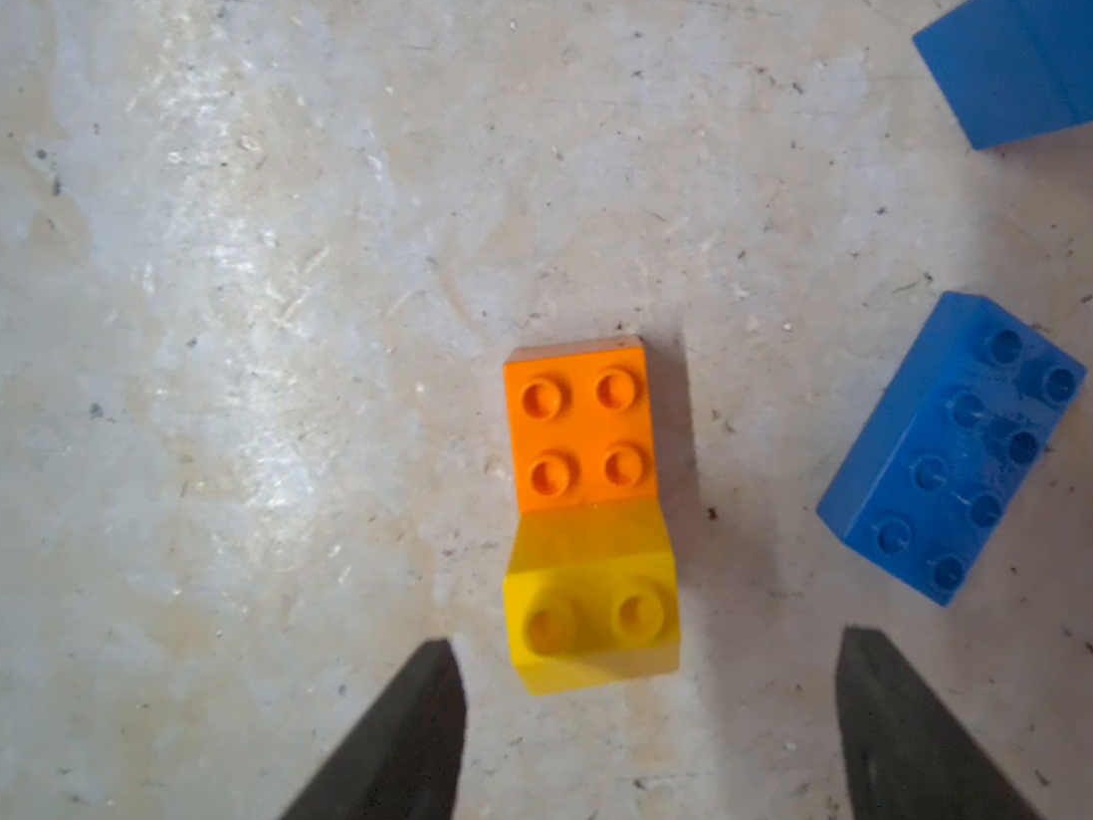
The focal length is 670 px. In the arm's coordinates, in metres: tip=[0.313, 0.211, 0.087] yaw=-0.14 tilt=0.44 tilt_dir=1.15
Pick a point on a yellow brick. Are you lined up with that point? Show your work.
Yellow brick: pixel (594, 572)
Going straight down, the gripper lands at: (624, 588)
Gap right in the image ~ -0.006 m
Gap up in the image ~ 0.003 m
Image right, in the arm's axes = (cos(yaw), sin(yaw)) = (cos(-0.14), sin(-0.14)) = (0.990, -0.140)
Image up, in the arm's axes = (-sin(yaw), cos(yaw)) = (0.140, 0.990)
Move = gap right * image right + gap up * image up = -0.006 * (0.990, -0.140) + 0.003 * (0.140, 0.990) = (-0.006, 0.004) m
Target = tip + move = (0.313, 0.211) + (-0.006, 0.004) = (0.307, 0.215) m
Length of the move = sqrt((-0.006)**2 + 0.004**2) = 0.007 m
Lined up (within 0.02 m)? 0.007 < 0.02, so yes
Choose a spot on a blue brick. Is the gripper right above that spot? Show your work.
Blue brick: pixel (980, 393)
Going straight down, the gripper lands at: (624, 588)
Gap right in the image ~ 0.088 m
Gap up in the image ~ 0.031 m
Image right, in the arm's axes = (cos(yaw), sin(yaw)) = (cos(-0.14), sin(-0.14)) = (0.990, -0.140)
Image up, in the arm's axes = (-sin(yaw), cos(yaw)) = (0.140, 0.990)
Move = gap right * image right + gap up * image up = 0.088 * (0.990, -0.140) + 0.031 * (0.140, 0.990) = (0.091, 0.018) m
Target = tip + move = (0.313, 0.211) + (0.091, 0.018) = (0.404, 0.229) m
Length of the move = sqrt(0.091**2 + 0.018**2) = 0.093 m
Lined up (within 0.02 m)? 0.093 >= 0.02, so no
